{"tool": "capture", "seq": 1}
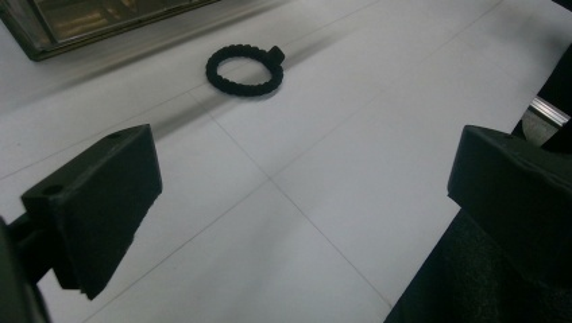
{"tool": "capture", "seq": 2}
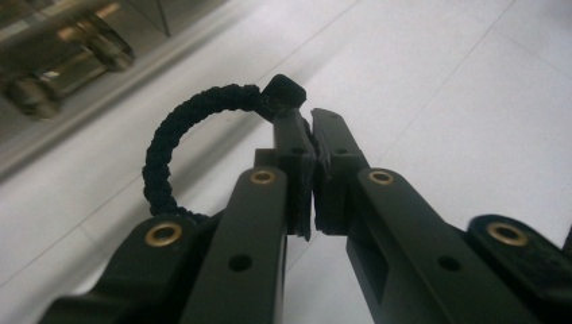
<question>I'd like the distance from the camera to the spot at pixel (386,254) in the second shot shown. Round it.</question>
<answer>about 0.06 meters</answer>
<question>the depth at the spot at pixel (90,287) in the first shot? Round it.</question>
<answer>about 0.06 meters</answer>
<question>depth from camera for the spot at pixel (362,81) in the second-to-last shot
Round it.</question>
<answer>about 0.26 meters</answer>
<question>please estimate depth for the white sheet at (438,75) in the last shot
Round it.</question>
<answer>about 0.21 meters</answer>
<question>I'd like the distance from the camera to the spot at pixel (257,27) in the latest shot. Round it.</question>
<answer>about 0.21 meters</answer>
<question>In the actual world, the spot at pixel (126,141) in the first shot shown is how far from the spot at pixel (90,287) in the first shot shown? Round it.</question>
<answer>about 0.03 meters</answer>
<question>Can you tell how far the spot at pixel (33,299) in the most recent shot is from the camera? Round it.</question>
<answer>about 0.13 meters</answer>
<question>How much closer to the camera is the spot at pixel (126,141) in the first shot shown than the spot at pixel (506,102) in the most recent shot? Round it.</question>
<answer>0.13 meters</answer>
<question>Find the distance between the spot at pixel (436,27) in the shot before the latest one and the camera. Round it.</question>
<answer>about 0.34 meters</answer>
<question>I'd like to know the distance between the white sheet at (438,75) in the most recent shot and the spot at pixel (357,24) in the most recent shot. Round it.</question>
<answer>about 0.07 meters</answer>
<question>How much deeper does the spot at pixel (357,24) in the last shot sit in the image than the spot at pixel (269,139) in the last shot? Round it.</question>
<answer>about 0.05 meters</answer>
